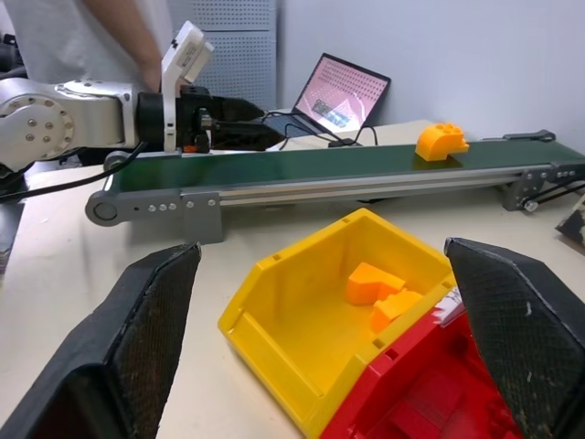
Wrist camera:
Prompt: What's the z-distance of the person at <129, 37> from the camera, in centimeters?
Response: approx. 78.8 cm

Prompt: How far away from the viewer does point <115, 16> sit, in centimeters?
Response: approx. 76.0 cm

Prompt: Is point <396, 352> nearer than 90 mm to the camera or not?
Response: nope

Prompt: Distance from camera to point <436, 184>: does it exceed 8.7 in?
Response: yep

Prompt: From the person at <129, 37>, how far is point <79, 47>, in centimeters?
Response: approx. 11.7 cm

